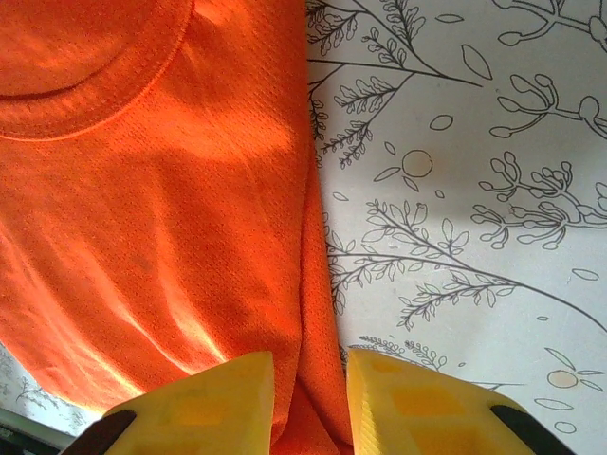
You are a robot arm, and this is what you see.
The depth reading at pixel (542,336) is 0.12 meters.
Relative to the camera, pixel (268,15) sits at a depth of 0.10 meters.
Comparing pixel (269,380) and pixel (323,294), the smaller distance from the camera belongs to pixel (269,380).
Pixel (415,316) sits 0.14 meters from the camera.
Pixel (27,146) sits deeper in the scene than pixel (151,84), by 0.03 meters.
